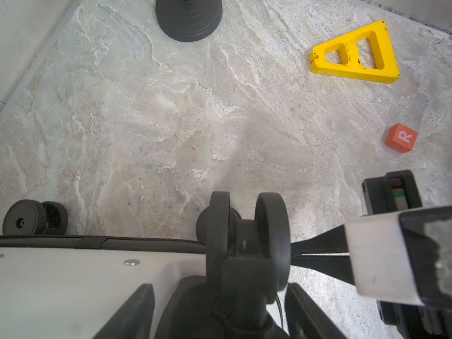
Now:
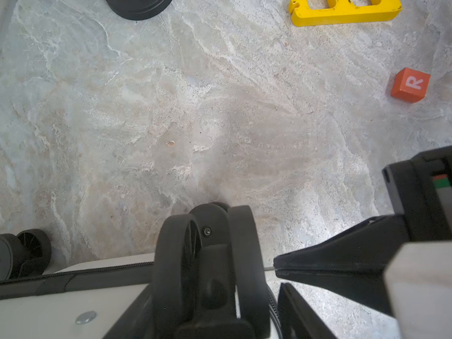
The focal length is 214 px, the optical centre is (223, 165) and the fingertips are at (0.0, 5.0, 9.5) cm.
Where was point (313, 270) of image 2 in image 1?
[313, 255]
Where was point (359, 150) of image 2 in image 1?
[354, 184]
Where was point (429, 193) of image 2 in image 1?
[389, 200]
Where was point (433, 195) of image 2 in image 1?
[392, 202]
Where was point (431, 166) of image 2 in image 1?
[392, 181]
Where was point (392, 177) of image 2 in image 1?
[366, 187]
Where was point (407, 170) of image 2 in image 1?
[376, 183]
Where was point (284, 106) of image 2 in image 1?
[295, 136]
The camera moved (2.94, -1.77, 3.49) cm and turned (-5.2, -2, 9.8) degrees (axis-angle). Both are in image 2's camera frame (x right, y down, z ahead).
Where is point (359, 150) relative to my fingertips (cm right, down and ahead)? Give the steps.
In image 1: (354, 184)
Lens distortion: small
Without the rotation = (354, 184) rotated by (5.2, 2, -9.8) degrees = (364, 141)
Parallax in y = 141 - 150 = -9 px, too small to triangulate
Depth ~ 26.4 cm
Right of the camera = (x - centre x) * depth / focal length = (359 - 223) * 26.4 / 214 = 16.8 cm
Down from the camera = (y - centre y) * depth / focal length = (150 - 165) * 26.4 / 214 = -1.9 cm
From the fingertips = (right, down, depth) - fingertips = (16.8, -1.9, 26.4) - (0.0, 5.0, 9.5) = (16.8, -6.9, 16.9) cm
Between the fingers? no
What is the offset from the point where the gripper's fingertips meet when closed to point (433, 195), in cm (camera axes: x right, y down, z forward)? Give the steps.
In image 1: (392, 202)
Lens distortion: small, but non-square pixels can throw off triangulation
Depth ~ 9.8 cm
Right of the camera = (x - centre x) * depth / focal length = (433 - 223) * 9.8 / 214 = 9.6 cm
Down from the camera = (y - centre y) * depth / focal length = (195 - 165) * 9.8 / 214 = 1.4 cm
From the fingertips = (right, down, depth) - fingertips = (9.6, 1.4, 9.8) - (0.0, 5.0, 9.5) = (9.6, -3.6, 0.3) cm
Between the fingers? no
